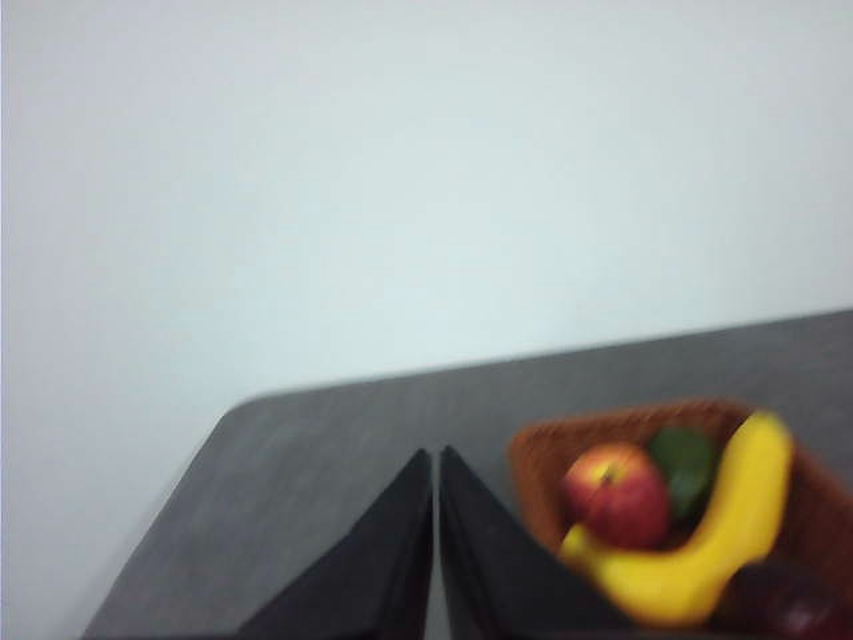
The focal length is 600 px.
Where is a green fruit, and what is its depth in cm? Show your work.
Location: (684, 463)
Opposite edges: (673, 426), (701, 506)
Apparent span = √((701 − 673)² + (506 − 426)²) = 85 px
Physical span ≈ 6.2 cm
Depth = focal length × physical span ÷ apparent span = 600 × 6.2 ÷ 85 = 43.8 cm
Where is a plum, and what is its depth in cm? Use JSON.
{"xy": [791, 602], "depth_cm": 29.0}
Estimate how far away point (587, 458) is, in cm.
41.5
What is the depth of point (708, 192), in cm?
70.8
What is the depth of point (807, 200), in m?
0.723
